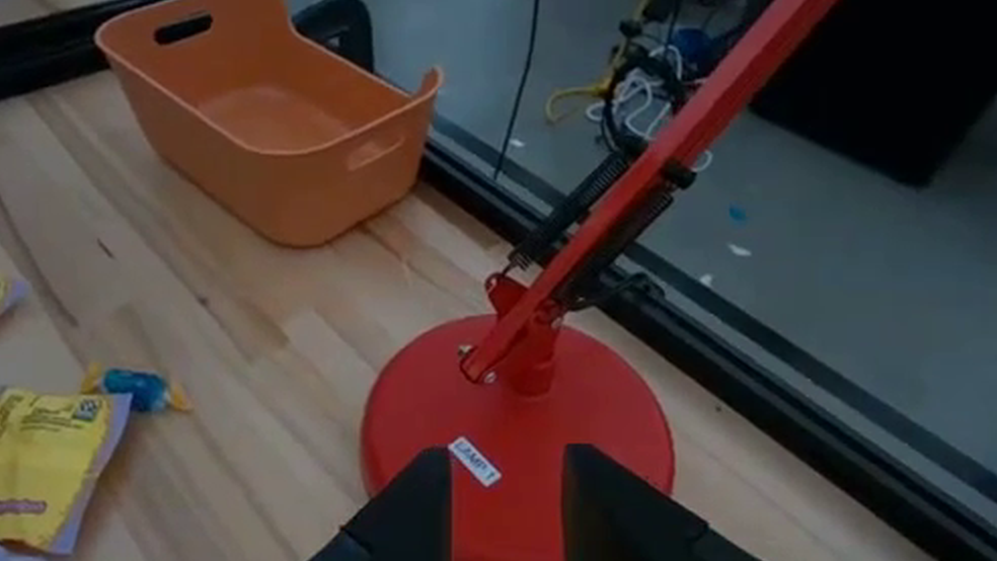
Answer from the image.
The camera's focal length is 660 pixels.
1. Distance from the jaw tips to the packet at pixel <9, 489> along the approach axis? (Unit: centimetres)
About 15.0 centimetres, forward only.
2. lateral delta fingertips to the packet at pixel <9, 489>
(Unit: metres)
0.192 metres to the left or so.
